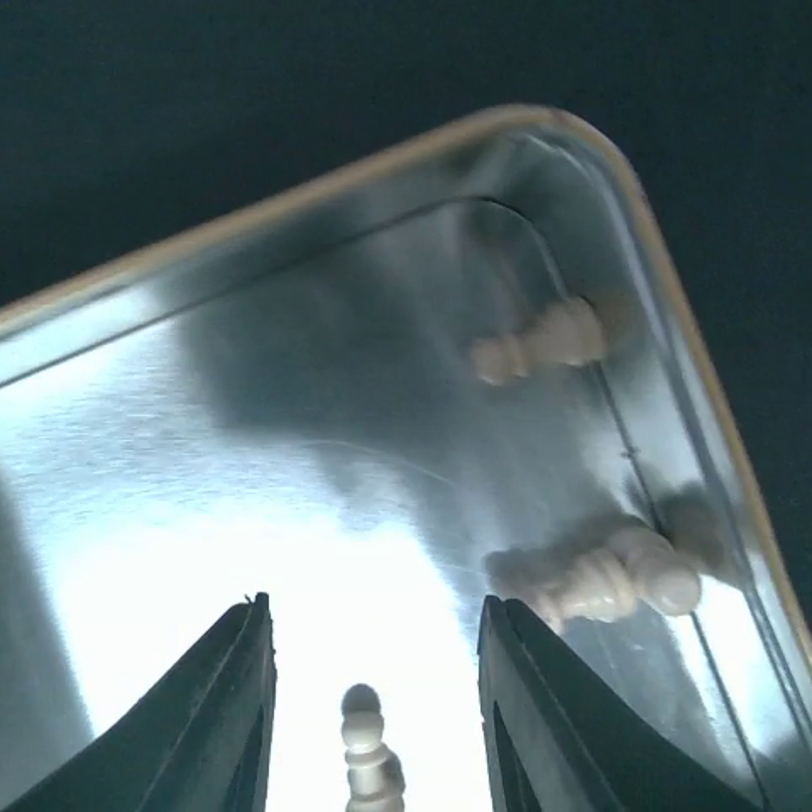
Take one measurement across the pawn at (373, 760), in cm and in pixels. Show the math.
Real size ~ 1.2 cm
Edge pixels: (347, 763), (396, 759)
Apparent size = sqrt((396 - 347)**2 + (763 - 759)**2) = 49 px
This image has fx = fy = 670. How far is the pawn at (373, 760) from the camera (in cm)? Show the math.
Depth = focal length * real size / apparent size = 670 * 1.2 / 49 = 16.4 cm
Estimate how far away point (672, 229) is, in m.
0.162
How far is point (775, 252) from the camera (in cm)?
16.1
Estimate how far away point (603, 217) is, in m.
0.119
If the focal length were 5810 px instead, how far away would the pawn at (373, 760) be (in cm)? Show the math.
Depth = focal length * real size / apparent size = 5810 * 1.2 / 49 = 142.3 cm
